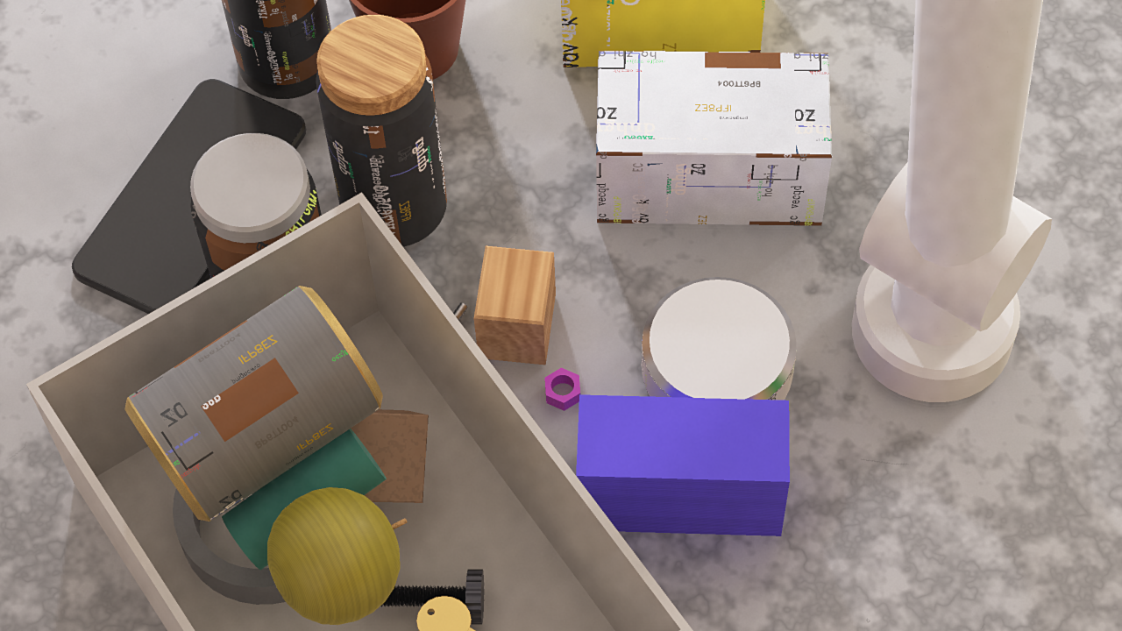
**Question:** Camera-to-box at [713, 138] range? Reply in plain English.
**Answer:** Seen from the camera, the box at [713, 138] lies at a depth of 1.29 metres.

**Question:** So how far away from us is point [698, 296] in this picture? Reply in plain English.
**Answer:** From where the picture was taken, point [698, 296] is about 1.29 metres away.

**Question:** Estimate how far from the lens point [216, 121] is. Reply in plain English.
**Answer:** Point [216, 121] has a depth from the camera of 1.38 metres.

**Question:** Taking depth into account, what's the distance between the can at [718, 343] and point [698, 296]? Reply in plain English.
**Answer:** The can at [718, 343] and point [698, 296] are 0.03 metres apart.

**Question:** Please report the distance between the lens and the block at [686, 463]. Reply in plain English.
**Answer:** The estimated depth of the block at [686, 463] from the camera is 1.20 metres.

